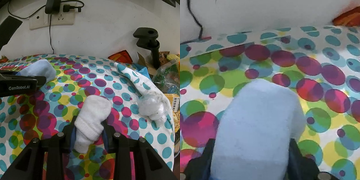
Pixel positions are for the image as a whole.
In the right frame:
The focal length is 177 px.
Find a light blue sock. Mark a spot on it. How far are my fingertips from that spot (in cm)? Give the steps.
Where the fingertips would meet: at (251, 144), depth ~ 13.1 cm
Light blue sock: at (255, 147), depth ~ 8.7 cm
Forward = object depth - fingertip depth = 8.7 - 13.1 = -4.4 cm
Right of the fingertips ~ 0.2 cm
Down from the fingertips ~ -1.0 cm
Total distance = sqrt(forward**2 + right**2 + down**2) = sqrt((-4.4)**2 + 0.2**2 + (-1.0)**2) = 4.5 cm
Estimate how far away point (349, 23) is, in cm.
24.7
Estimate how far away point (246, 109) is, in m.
0.10
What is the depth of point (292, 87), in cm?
16.6
